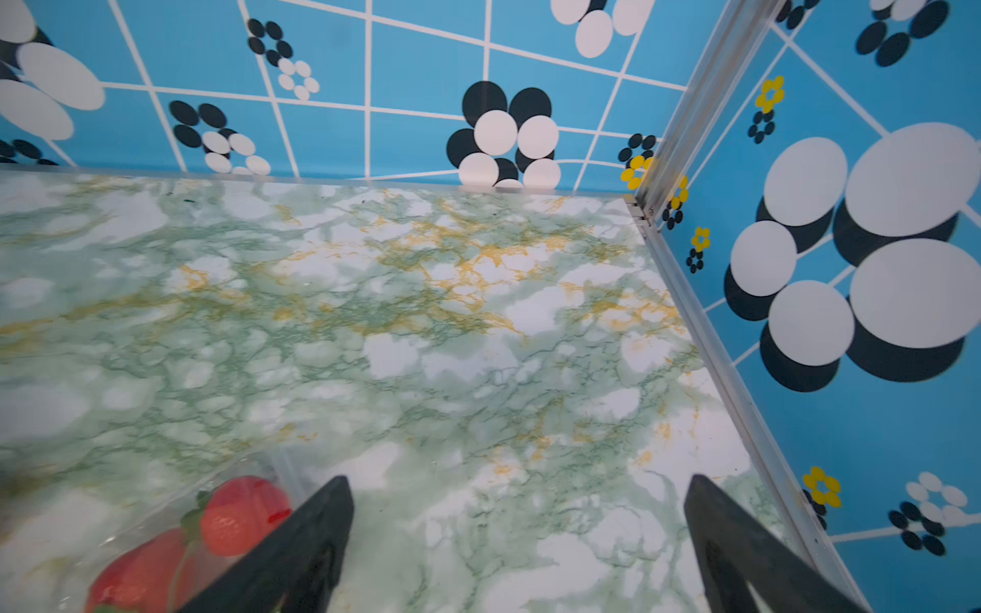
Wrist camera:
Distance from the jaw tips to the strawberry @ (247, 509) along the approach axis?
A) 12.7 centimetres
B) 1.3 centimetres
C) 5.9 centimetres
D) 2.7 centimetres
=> C
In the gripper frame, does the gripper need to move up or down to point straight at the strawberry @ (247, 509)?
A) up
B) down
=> B
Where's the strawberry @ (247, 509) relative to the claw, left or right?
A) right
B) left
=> B
